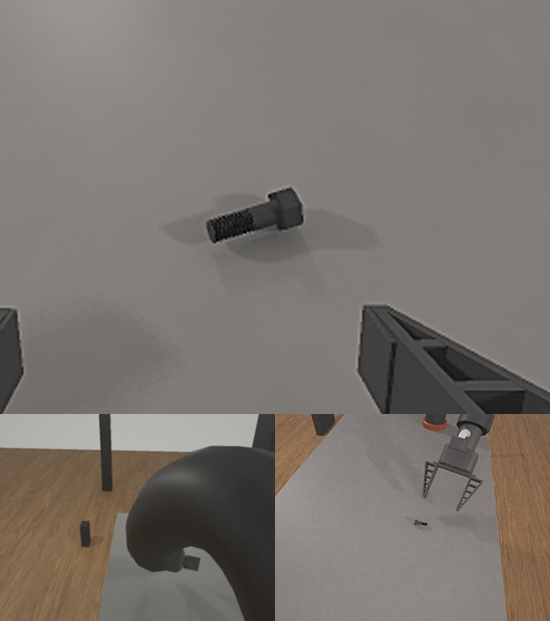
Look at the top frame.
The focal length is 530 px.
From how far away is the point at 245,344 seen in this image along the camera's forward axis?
0.155 meters

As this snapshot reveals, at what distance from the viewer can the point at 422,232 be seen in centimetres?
18.6

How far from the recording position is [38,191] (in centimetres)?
17.5

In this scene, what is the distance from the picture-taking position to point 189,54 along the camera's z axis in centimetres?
22.2

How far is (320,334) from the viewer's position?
0.161 meters

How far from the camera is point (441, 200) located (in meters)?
0.194

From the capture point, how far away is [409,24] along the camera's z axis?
0.247 meters

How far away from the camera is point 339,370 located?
156 millimetres

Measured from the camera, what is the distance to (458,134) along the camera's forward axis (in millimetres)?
213
